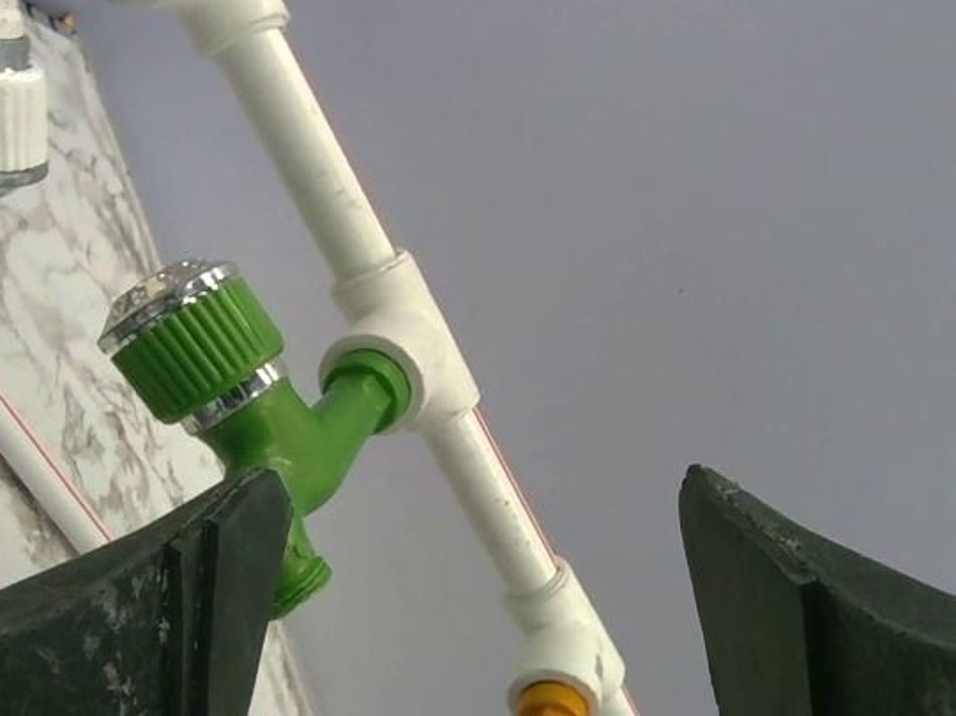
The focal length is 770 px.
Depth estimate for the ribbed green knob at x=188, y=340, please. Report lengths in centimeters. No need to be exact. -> Looks like 18 centimeters.
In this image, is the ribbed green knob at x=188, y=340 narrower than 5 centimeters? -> Yes
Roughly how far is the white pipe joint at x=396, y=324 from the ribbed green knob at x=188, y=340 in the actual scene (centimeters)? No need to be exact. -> Estimated: 9 centimeters.
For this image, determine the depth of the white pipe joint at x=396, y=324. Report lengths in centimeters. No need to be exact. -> Estimated at 26 centimeters.
